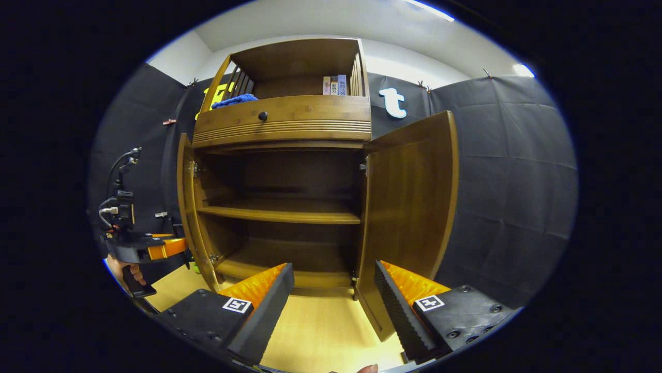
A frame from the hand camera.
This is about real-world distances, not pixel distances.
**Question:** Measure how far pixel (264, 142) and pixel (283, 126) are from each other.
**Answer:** 0.07 meters.

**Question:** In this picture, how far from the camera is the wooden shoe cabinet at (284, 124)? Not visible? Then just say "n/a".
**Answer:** 0.39 meters.

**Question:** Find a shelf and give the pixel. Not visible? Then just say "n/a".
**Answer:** (280, 213)

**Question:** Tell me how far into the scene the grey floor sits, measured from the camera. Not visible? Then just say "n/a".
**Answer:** n/a

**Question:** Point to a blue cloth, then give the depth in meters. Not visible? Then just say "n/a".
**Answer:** (235, 100), 0.41 meters

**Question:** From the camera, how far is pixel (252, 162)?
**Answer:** 0.78 meters.

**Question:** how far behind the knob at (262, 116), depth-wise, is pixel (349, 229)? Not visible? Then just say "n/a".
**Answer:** 0.47 meters.

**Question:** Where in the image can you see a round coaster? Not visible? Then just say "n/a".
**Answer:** n/a

